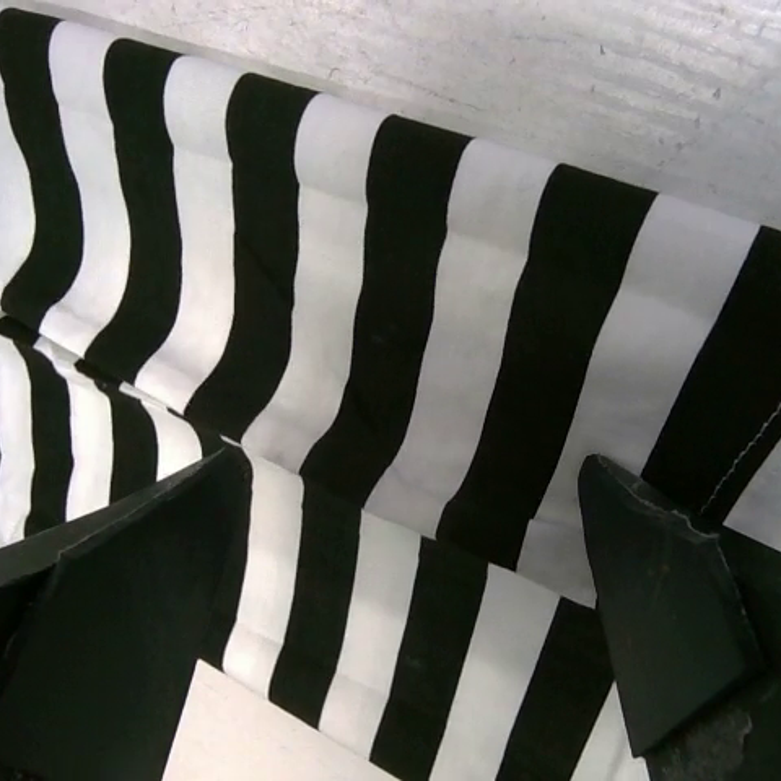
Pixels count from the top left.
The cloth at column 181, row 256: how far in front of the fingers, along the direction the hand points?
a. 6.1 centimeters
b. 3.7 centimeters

a. 6.1 centimeters

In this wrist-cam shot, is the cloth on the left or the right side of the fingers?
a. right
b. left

b. left

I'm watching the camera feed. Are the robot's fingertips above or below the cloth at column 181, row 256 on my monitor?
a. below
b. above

a. below

